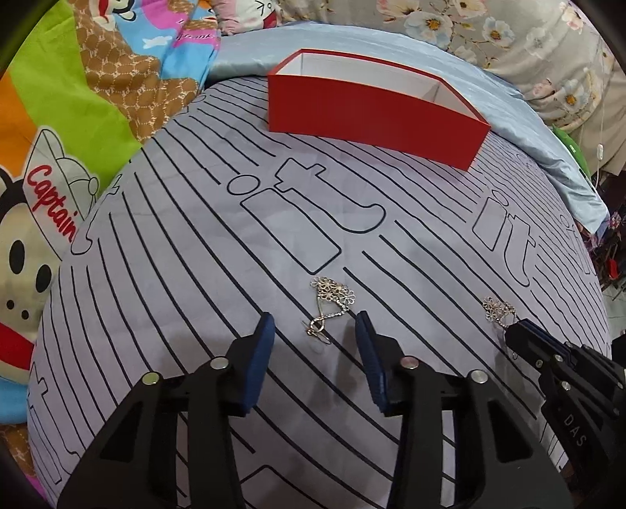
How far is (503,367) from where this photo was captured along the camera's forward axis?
0.380ft

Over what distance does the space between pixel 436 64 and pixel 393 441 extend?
0.902 m

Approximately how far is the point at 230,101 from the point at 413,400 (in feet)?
1.173

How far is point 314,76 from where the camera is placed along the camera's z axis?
30.8 cm

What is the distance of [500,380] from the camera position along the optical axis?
111mm

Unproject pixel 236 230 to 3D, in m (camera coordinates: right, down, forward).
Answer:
(-0.051, -0.016, 0.155)

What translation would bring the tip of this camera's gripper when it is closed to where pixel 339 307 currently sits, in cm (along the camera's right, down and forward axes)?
(1.6, -0.4, 0.5)

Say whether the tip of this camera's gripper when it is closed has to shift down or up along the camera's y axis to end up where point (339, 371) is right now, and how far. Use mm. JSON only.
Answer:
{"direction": "down", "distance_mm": 27}

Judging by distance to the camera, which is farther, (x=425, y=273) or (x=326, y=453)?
(x=425, y=273)

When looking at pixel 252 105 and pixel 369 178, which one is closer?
pixel 369 178

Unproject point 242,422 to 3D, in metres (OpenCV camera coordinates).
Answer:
(-0.036, 0.085, 0.097)

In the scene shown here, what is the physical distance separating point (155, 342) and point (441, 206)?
23.7cm

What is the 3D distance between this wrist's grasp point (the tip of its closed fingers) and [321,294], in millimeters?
15

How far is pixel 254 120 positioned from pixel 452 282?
25.5 centimetres

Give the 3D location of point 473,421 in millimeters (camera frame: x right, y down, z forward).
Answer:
(49, 50, 47)

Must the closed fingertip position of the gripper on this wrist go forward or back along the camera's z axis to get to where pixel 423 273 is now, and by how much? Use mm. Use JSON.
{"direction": "forward", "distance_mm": 21}

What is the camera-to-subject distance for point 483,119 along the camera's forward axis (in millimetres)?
182

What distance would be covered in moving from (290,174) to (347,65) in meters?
0.255

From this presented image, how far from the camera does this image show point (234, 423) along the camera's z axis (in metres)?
0.096

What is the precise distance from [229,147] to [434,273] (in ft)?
0.682

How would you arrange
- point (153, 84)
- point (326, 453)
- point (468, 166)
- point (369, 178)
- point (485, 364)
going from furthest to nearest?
1. point (153, 84)
2. point (468, 166)
3. point (369, 178)
4. point (485, 364)
5. point (326, 453)

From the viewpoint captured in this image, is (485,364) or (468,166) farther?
(468,166)

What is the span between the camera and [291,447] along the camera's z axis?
92 mm

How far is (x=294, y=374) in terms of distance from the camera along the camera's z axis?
114mm

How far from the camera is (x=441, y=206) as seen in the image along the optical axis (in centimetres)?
18.7

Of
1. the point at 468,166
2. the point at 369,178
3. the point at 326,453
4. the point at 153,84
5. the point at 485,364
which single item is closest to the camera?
the point at 326,453

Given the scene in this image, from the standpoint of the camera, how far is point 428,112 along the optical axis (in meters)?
0.179
